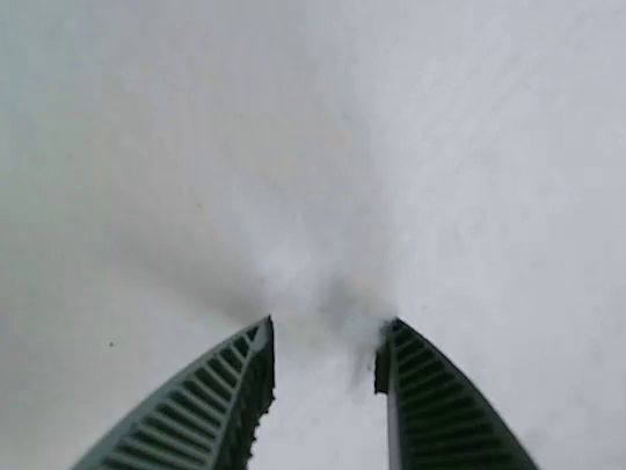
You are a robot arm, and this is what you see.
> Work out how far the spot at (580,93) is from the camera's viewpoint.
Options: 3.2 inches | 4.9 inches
4.9 inches
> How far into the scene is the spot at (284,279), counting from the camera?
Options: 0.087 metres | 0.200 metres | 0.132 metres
0.132 metres
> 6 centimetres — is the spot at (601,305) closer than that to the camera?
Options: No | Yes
No
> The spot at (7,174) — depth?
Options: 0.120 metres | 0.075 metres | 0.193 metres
0.120 metres
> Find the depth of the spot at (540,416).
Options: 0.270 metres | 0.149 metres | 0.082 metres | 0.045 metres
0.149 metres
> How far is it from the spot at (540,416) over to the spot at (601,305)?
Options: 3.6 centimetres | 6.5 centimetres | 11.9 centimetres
3.6 centimetres
